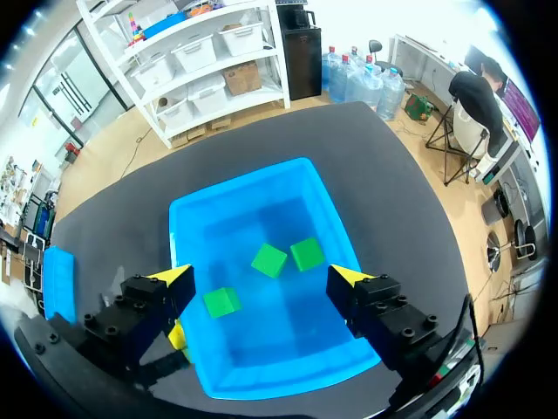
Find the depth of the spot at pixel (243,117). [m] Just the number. 1.449
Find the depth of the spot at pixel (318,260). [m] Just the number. 0.181
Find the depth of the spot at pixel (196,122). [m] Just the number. 1.318
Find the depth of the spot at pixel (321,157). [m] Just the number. 0.279
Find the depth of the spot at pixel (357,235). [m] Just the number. 0.218
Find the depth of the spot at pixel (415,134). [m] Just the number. 1.105
